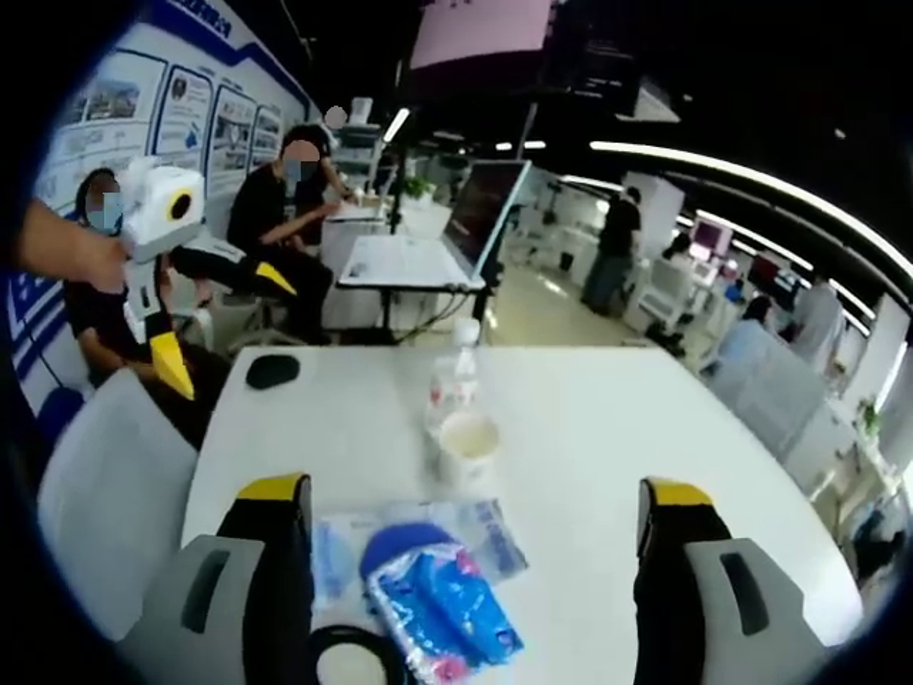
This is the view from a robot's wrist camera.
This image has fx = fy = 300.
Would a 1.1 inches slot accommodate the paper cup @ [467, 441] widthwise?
No
